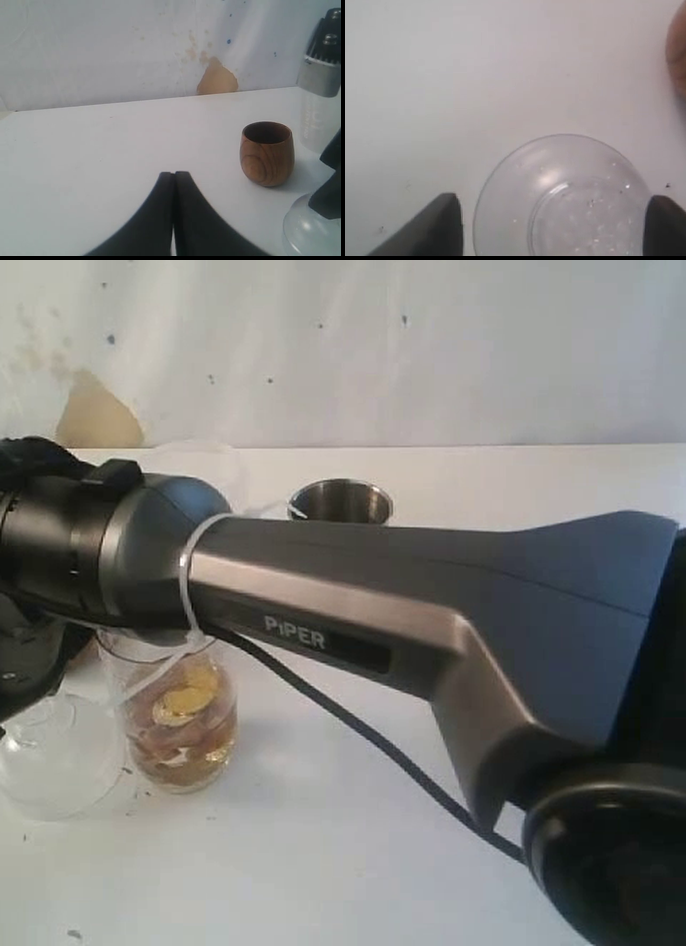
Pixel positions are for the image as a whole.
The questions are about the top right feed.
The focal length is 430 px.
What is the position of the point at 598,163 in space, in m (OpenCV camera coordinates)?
(0.043, 0.018, 0.218)

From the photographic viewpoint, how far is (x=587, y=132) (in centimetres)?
22.1

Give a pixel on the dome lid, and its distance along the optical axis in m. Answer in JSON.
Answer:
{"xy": [565, 229], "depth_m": 0.212}

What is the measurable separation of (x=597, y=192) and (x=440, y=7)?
125 millimetres

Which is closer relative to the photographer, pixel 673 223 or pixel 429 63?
pixel 673 223

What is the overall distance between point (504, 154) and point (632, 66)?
8.4 cm

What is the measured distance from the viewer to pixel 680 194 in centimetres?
21.9

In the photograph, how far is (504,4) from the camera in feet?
0.75

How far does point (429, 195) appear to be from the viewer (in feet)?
0.69

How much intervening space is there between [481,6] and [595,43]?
0.06m

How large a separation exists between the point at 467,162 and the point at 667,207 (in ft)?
0.41

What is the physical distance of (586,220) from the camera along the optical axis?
0.21 metres

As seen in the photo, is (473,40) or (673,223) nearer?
(673,223)

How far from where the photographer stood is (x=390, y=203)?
8.19 inches

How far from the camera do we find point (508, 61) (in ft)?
0.74

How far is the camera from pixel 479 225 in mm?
209

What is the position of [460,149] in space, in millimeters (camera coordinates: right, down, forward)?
(-27, 11, 215)
